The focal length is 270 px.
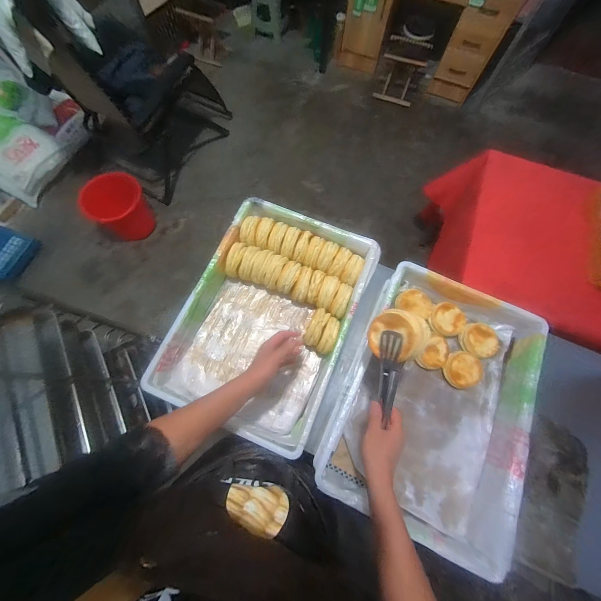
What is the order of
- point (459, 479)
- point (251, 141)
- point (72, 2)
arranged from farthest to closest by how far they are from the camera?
point (251, 141)
point (72, 2)
point (459, 479)

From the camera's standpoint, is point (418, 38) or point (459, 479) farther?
point (418, 38)

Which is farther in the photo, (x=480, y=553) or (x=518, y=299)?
(x=518, y=299)

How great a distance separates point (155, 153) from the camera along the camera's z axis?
1695mm

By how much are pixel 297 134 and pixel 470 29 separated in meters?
1.356

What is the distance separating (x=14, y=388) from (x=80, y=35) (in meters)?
1.315

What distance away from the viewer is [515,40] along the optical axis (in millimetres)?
1834

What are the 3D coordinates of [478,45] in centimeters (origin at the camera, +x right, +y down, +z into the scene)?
(128.7, -184.7, 194.1)

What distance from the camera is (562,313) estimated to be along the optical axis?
3.412 ft

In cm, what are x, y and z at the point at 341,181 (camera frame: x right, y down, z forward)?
(31.5, -91.8, 206.3)

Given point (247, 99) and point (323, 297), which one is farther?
point (247, 99)

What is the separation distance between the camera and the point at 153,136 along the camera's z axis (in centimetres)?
161.7

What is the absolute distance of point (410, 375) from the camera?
0.751 metres

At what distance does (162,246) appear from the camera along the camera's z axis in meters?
1.847

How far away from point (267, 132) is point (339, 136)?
0.568m

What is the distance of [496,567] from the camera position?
55.4cm

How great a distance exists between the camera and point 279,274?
2.465ft

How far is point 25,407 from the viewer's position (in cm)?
77.1

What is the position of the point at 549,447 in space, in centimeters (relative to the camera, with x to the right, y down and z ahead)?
(59.6, 35.3, 64.2)

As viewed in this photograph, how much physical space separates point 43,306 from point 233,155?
166.7cm

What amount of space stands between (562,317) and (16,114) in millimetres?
3217

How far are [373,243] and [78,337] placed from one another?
3.854 ft

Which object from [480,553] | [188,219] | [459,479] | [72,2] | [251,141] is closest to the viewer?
[480,553]
